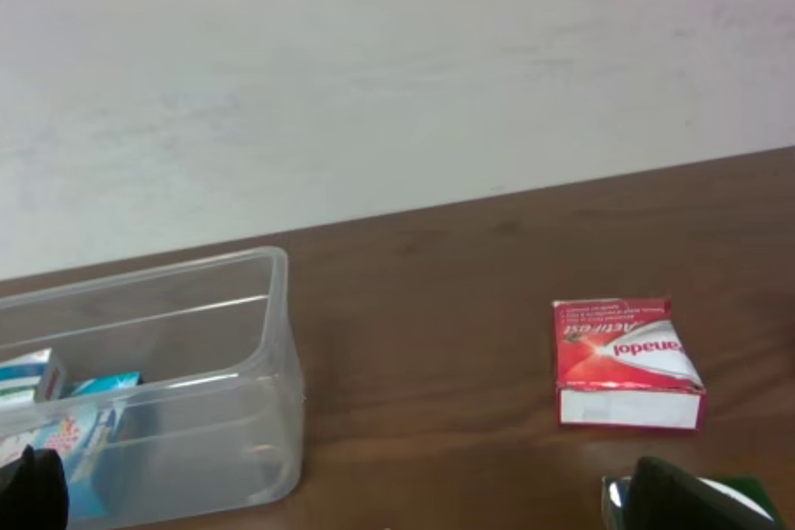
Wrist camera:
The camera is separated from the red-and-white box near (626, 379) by 29.4 centimeters.
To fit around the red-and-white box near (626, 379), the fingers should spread 6.7 centimeters.
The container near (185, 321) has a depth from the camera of 37.4 centimeters.
